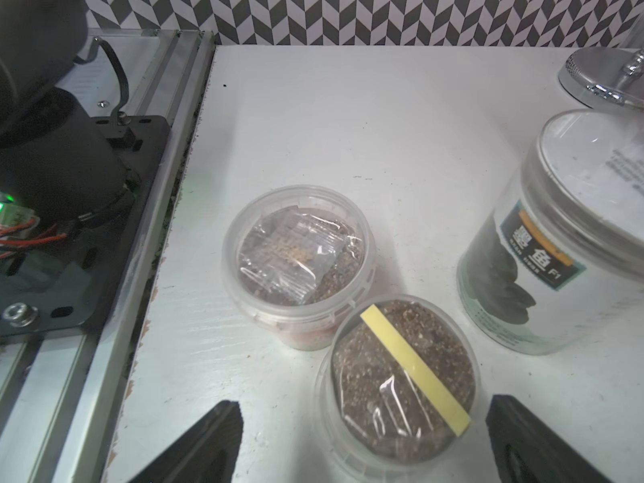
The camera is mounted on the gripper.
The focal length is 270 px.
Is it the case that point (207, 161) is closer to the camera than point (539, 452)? no
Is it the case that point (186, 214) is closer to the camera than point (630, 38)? yes
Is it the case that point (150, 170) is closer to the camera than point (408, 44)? yes
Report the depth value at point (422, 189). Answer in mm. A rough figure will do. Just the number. 230
